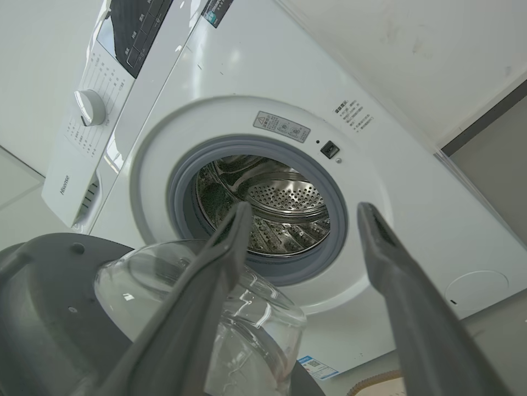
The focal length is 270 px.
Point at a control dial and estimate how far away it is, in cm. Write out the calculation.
Pixel: (89, 102)
Opposite edges: (87, 90), (94, 125)
Apparent size = √((94 - 87)² + (125 - 90)²) = 36 px
Actual size ≈ 5.3 cm
Depth = focal length · actual size / apparent size = 270 · 5.3 / 36 = 39.8 cm
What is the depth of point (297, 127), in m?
0.404
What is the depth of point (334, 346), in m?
0.659
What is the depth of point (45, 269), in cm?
24.9
